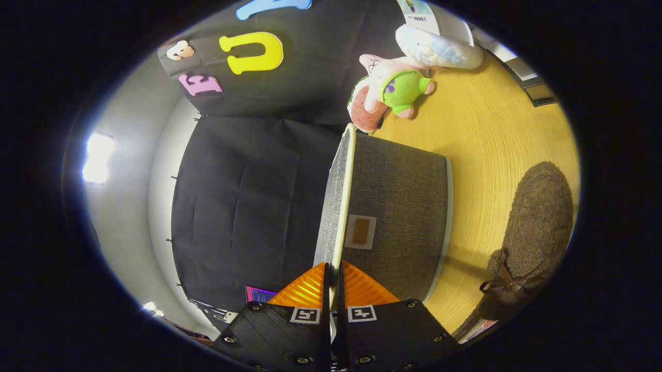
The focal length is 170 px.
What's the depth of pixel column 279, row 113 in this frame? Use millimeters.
959 mm
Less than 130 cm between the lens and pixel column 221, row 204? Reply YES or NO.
YES
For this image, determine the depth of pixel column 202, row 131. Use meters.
1.015 m
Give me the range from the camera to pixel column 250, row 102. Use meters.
0.833 m
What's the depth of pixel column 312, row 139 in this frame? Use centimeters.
107.4 cm
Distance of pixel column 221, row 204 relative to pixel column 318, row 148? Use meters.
0.787 m
